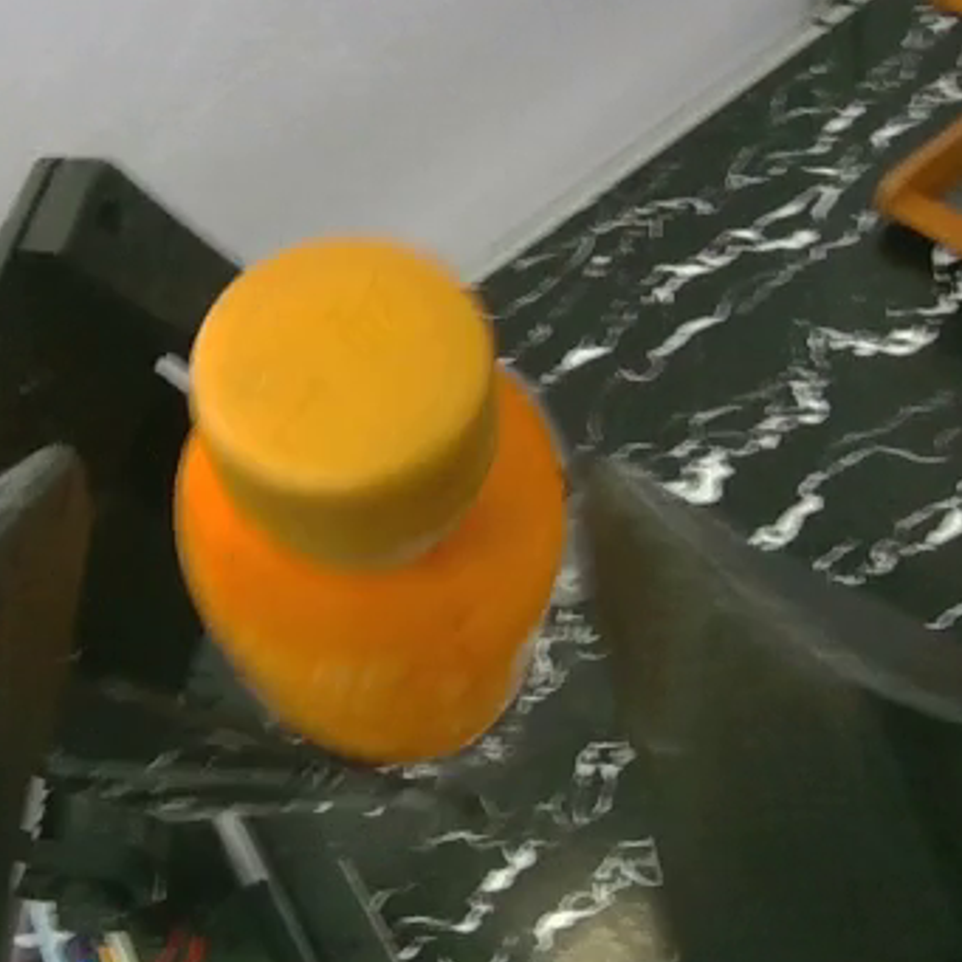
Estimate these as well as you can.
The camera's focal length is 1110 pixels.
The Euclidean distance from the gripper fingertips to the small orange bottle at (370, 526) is 1.5 centimeters.
